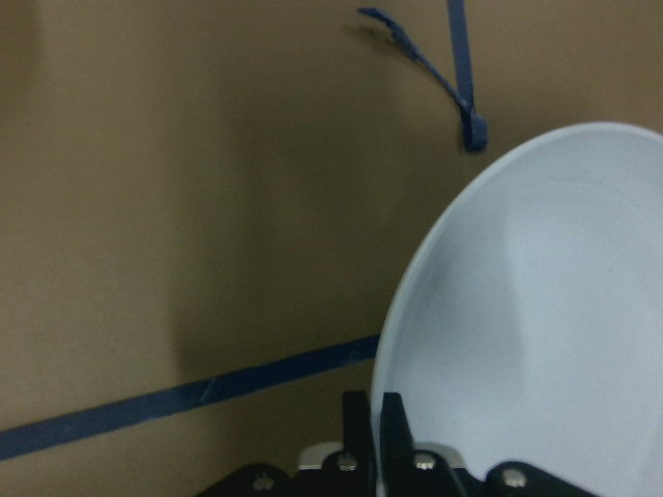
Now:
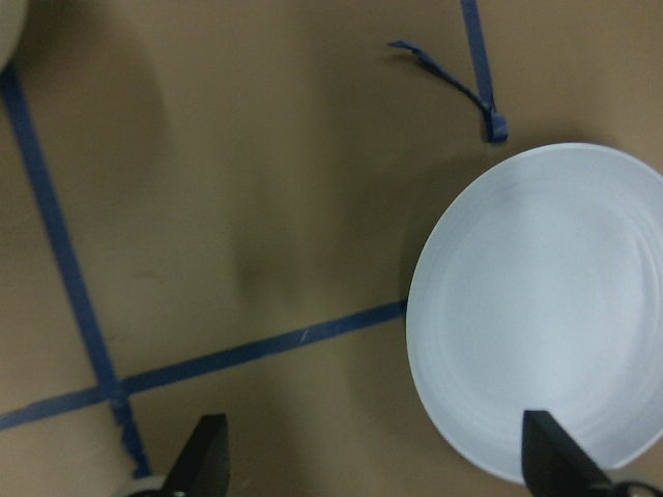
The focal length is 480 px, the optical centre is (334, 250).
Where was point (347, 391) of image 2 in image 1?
hidden
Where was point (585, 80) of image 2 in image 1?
[570, 92]
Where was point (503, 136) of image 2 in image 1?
[482, 144]
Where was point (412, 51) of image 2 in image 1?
[386, 23]
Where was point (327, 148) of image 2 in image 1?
[272, 129]
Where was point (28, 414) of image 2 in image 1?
out of view
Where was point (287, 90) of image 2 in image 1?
[224, 46]
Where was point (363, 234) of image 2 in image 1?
[310, 245]
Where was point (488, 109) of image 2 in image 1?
[467, 108]
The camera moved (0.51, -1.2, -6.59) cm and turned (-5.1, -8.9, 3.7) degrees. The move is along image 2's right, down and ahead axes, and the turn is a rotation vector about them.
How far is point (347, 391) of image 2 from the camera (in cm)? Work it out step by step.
Same point in image 1: hidden, so can't triangulate
Depth ≈ 27.7 cm
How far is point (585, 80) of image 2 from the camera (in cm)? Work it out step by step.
Same point in image 1: (570, 92)
Lens distortion: small
Corrected for the turn = (570, 92) rotated by (5.1, 8.9, -3.7) degrees = (669, 5)
Parallax in x = 669 - 585 = 84 px
Pixels from centre = 669 - 334 = 335 px
Depth = (focal length × move right - pixels from centre × move ahead) / parallax = (480 × 0.51 - 335 × (-6.59)) / 84 = (244.8 - (-2207.65)) / 84 = 2452.45 / 84 = 29.2 cm
